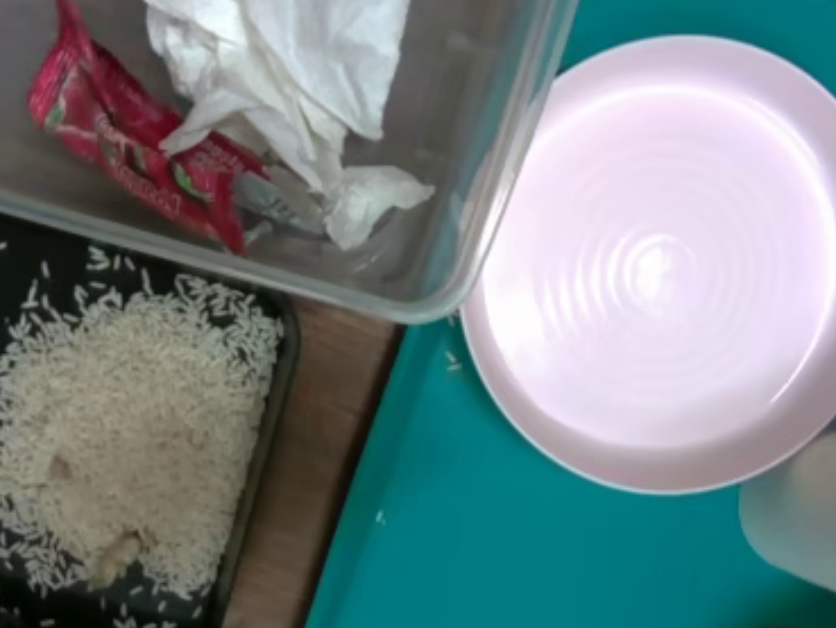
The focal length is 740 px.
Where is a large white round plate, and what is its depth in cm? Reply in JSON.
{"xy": [678, 302], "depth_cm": 32.1}
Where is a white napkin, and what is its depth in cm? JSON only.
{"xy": [282, 51], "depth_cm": 24.8}
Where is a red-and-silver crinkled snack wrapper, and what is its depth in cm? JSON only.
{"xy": [96, 109], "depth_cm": 24.6}
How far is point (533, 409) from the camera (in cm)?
31.8
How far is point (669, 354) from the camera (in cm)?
32.4
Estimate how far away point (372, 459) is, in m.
0.315
